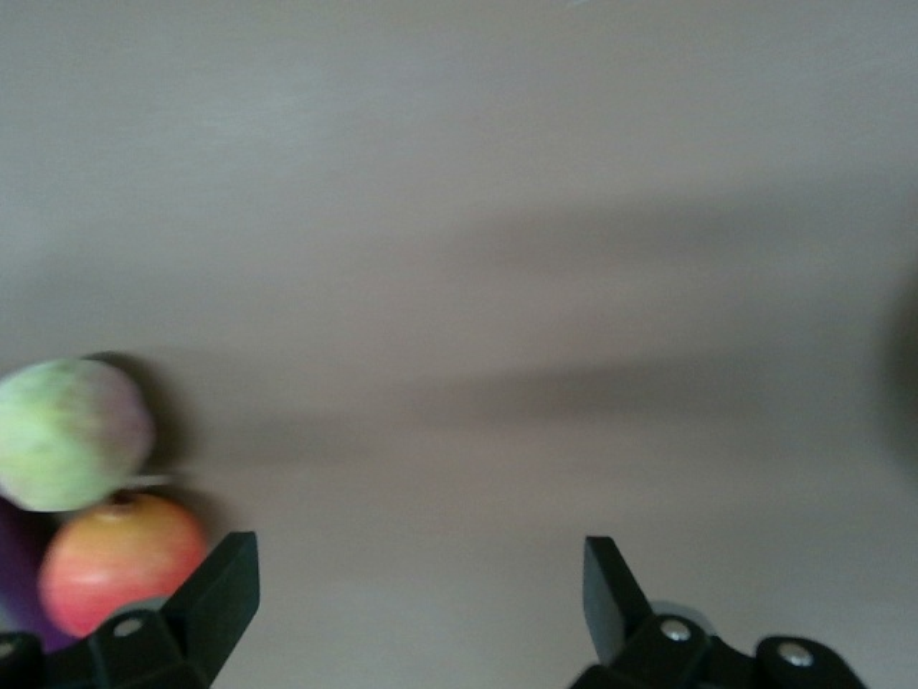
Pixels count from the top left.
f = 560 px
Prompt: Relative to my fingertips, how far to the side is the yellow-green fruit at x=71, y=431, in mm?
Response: left by 183

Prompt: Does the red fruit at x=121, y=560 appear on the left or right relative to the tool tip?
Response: left

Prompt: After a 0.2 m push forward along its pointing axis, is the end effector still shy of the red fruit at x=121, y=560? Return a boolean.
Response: False

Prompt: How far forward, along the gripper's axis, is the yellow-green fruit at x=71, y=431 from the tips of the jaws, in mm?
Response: 113

